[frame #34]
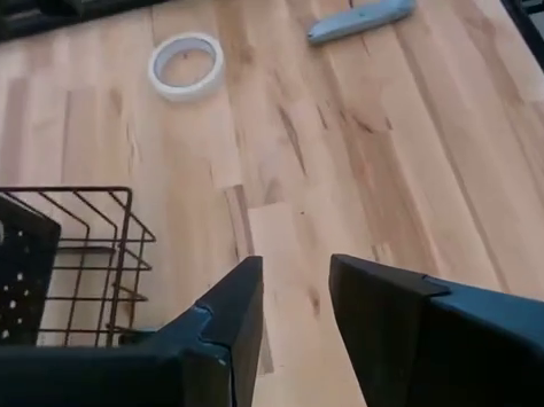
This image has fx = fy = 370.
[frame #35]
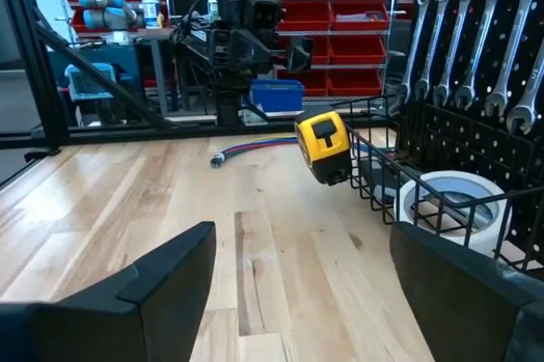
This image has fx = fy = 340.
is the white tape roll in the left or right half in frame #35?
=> right
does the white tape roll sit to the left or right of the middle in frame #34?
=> left
